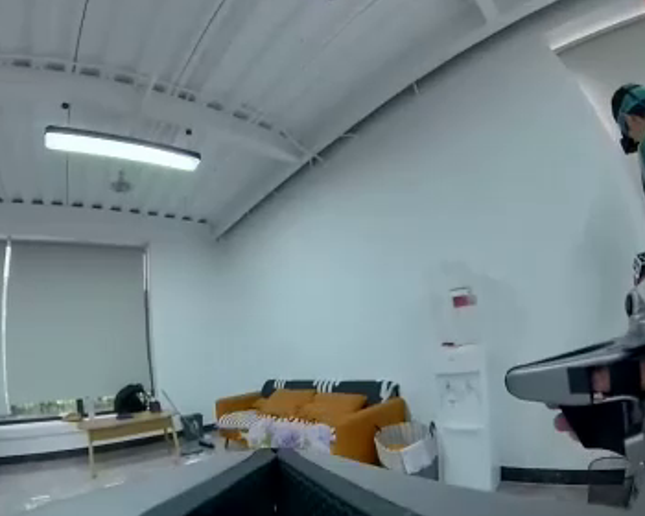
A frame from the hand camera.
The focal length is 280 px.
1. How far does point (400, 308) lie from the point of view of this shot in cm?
roughly 198cm
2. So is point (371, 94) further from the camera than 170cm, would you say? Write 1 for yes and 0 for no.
1
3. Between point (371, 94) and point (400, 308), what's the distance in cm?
roughly 166cm
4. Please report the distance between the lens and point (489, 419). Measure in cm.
roughly 120cm
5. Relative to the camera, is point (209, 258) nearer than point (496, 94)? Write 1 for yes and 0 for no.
0
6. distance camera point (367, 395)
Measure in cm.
roughly 187cm
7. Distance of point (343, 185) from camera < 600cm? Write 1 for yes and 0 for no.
1
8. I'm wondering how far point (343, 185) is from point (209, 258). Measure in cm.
roughly 215cm
